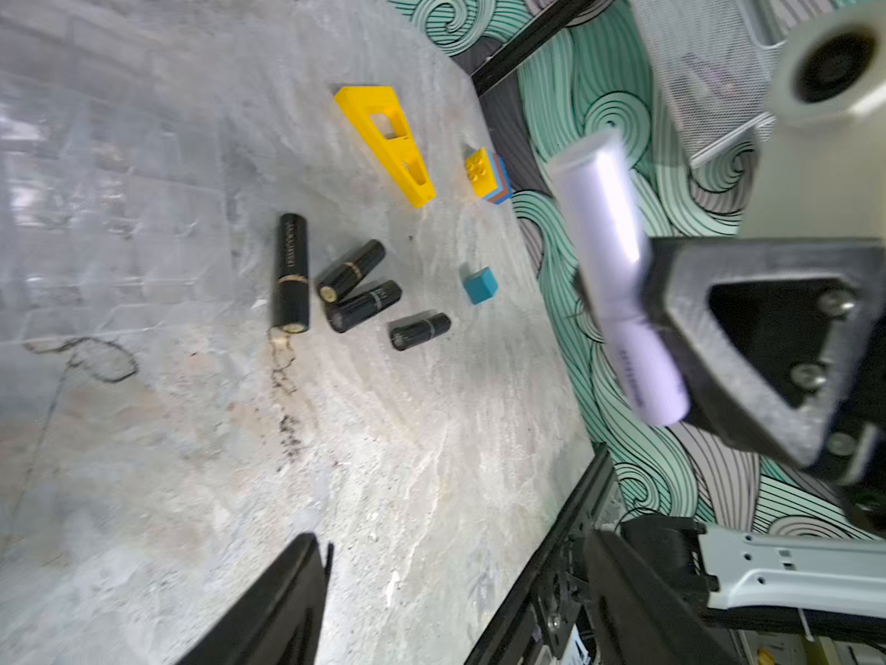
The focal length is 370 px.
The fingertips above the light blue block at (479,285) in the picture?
no
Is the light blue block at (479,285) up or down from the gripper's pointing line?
down
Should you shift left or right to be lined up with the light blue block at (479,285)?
right
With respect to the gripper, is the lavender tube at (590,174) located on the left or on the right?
right
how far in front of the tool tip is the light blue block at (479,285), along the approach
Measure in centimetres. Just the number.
38.0
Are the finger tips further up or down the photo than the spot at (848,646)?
up
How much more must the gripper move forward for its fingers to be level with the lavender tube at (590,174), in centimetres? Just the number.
3.0
